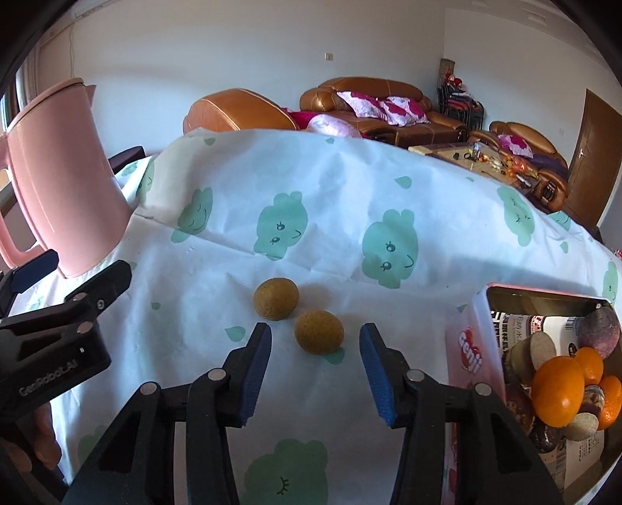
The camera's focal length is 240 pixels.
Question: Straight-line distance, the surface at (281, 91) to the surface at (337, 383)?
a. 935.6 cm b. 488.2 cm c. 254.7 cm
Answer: c

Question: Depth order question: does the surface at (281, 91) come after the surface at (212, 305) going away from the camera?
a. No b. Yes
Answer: b

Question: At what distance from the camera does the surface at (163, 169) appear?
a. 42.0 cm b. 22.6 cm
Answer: b

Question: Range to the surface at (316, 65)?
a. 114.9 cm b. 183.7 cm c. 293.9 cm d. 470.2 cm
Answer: b

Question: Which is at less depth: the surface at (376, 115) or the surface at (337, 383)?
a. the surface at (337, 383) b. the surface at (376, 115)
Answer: a

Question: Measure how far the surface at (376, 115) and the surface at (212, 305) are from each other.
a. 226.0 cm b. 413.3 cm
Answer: a

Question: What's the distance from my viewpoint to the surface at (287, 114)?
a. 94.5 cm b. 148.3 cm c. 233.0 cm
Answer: a

